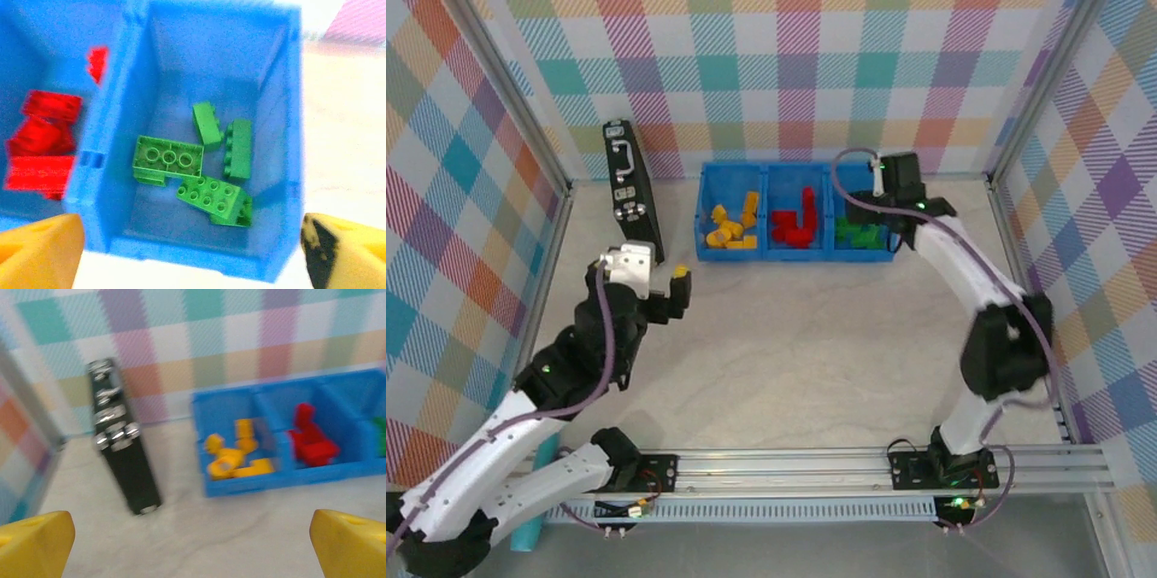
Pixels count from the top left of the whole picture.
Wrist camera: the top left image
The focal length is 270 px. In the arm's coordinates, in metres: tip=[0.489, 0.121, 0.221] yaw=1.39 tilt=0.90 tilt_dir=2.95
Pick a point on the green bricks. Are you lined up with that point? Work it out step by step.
Green bricks: at (169, 159)
Going straight down, the gripper lands at: (189, 242)
Gap right in the image ≈ -0.018 m
Gap up in the image ≈ 0.073 m
Image right, in the arm's axes = (cos(yaw), sin(yaw)) = (cos(1.39), sin(1.39)) = (0.180, 0.984)
Image up, in the arm's axes = (-sin(yaw), cos(yaw)) = (-0.984, 0.180)
Move = gap right × image right + gap up × image up = -0.018 × (0.180, 0.984) + 0.073 × (-0.984, 0.180) = (-0.075, -0.005) m
Target = tip + move = (0.489, 0.121) + (-0.075, -0.005) = (0.414, 0.116) m
Distance to move = √((-0.075)² + (-0.005)²) = 0.075 m
Lined up (within 0.02 m)? 0.075 ≥ 0.02, so no
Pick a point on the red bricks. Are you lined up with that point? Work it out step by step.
Red bricks: at (40, 148)
Going straight down, the gripper lands at: (189, 242)
Gap right in the image ≈ -0.151 m
Gap up in the image ≈ 0.088 m
Image right, in the arm's axes = (cos(yaw), sin(yaw)) = (cos(1.39), sin(1.39)) = (0.180, 0.984)
Image up, in the arm's axes = (-sin(yaw), cos(yaw)) = (-0.984, 0.180)
Move = gap right × image right + gap up × image up = -0.151 × (0.180, 0.984) + 0.088 × (-0.984, 0.180) = (-0.114, -0.133) m
Target = tip + move = (0.489, 0.121) + (-0.114, -0.133) = (0.375, -0.012) m
Distance to move = √((-0.114)² + (-0.133)²) = 0.175 m
Lined up (within 0.02 m)? 0.175 ≥ 0.02, so no
